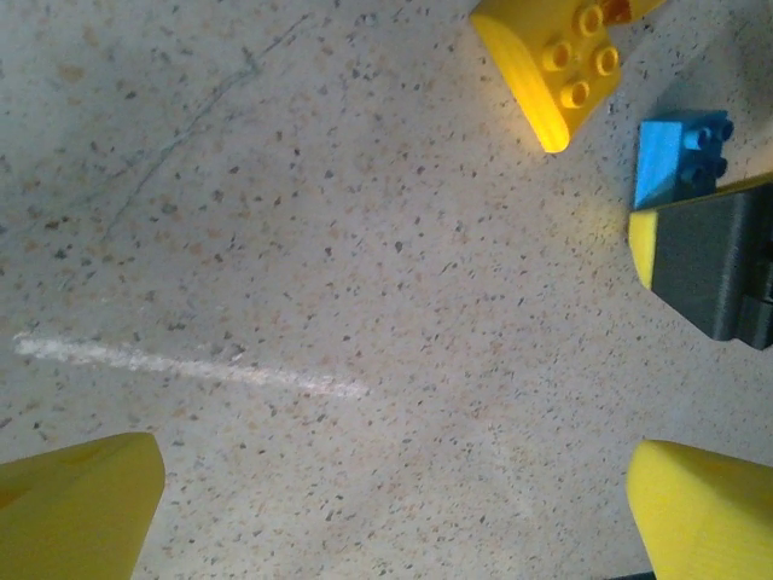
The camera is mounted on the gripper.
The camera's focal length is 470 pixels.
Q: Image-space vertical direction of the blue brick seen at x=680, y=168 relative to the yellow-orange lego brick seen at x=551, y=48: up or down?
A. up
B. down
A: B
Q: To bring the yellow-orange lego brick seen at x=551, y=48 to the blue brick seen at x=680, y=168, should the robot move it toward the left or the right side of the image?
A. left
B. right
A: B
